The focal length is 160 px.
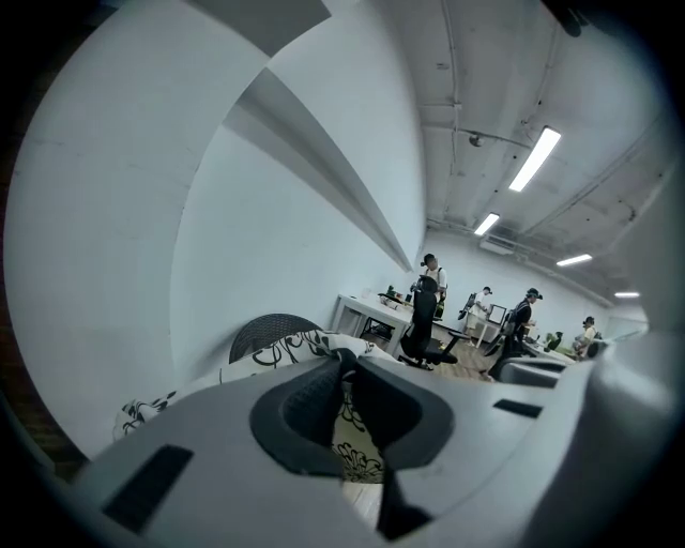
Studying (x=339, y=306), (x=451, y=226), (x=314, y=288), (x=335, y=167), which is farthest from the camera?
(x=451, y=226)

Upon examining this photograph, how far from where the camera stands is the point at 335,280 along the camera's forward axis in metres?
1.259

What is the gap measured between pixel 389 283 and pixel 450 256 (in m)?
2.984

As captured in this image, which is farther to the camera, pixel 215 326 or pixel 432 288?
pixel 432 288

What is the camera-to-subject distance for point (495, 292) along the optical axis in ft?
12.853

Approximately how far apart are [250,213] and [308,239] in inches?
14.28

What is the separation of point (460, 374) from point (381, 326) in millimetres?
1552

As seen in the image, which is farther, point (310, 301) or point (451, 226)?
point (451, 226)

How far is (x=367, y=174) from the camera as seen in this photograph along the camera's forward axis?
2.885 feet

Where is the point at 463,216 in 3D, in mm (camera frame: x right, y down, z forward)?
(3403, -1664, 3848)

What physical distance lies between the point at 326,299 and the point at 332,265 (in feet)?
0.876

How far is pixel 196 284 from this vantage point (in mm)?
441

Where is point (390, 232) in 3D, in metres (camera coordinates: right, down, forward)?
(0.515, -0.477, 1.755)

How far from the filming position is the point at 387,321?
1193mm

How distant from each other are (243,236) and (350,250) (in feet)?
2.920

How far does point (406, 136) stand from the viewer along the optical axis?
1.250 meters

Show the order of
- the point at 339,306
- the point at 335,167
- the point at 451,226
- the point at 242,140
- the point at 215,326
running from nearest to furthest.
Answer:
1. the point at 242,140
2. the point at 215,326
3. the point at 335,167
4. the point at 339,306
5. the point at 451,226

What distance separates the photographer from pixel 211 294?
49.9 centimetres

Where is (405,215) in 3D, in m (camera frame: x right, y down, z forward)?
(0.781, -0.766, 1.943)

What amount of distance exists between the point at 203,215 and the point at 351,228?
98.8 centimetres

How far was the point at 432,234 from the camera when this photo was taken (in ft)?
15.792

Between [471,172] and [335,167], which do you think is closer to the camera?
[335,167]

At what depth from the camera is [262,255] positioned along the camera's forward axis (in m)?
0.654
